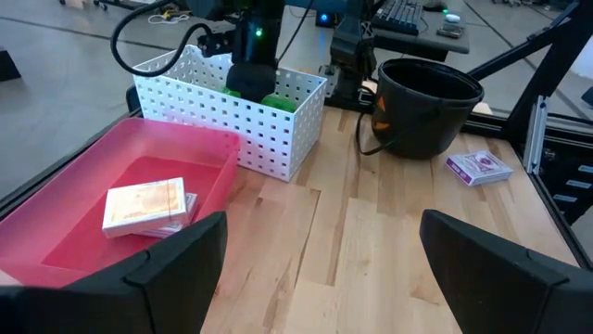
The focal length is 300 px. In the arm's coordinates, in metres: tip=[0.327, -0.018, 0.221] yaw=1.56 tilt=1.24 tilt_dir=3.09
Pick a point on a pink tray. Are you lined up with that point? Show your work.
Pink tray: at (56, 249)
Going straight down, the gripper lands: below the picture
Error right in the picture ≈ -0.276 m
Error up in the picture ≈ 0.140 m
Picture right, in the arm's axes = (cos(yaw), sin(yaw)) = (cos(1.56), sin(1.56)) = (0.011, 1.000)
Picture up, in the arm's axes = (-sin(yaw), cos(yaw)) = (-1.000, 0.011)
Move = error right · picture right + error up · picture up = -0.276 · (0.011, 1.000) + 0.140 · (-1.000, 0.011) = (-0.143, -0.274) m
New position = tip + move = (0.327, -0.018) + (-0.143, -0.274) = (0.184, -0.292) m
Distance to move = √((-0.143)² + (-0.274)²) = 0.309 m
Lined up (within 0.02 m)? 0.309 ≥ 0.02, so no
